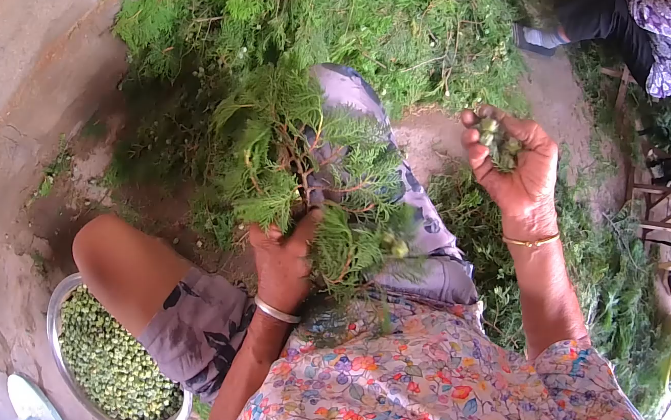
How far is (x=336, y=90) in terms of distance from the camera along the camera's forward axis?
1.048 ft

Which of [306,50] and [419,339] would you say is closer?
[419,339]

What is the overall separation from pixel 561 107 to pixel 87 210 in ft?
5.034

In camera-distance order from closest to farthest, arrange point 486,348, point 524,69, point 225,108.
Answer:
1. point 486,348
2. point 225,108
3. point 524,69

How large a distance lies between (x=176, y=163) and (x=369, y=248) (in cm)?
61.8

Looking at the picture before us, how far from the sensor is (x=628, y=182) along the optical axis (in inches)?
32.45

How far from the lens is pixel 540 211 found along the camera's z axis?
265mm

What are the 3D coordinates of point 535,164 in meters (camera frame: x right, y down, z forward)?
(0.191, -0.040, 0.254)

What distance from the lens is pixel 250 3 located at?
0.564 meters

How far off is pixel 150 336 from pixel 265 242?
0.196 meters

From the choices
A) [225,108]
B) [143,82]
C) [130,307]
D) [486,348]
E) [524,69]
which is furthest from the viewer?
[524,69]

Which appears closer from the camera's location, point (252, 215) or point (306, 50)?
point (252, 215)

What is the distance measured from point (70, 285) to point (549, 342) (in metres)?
0.968

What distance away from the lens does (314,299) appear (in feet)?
1.160

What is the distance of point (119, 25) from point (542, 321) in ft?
3.234

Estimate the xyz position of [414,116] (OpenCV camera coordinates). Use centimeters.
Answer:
(20.5, -24.2, 77.9)

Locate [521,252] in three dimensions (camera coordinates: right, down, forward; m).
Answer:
(0.195, 0.049, 0.288)

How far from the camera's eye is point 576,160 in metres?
0.815

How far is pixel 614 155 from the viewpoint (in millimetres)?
836

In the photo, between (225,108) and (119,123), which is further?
(119,123)

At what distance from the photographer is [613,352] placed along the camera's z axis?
65.5 cm

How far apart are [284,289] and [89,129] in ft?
2.889

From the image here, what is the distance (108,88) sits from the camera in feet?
2.308
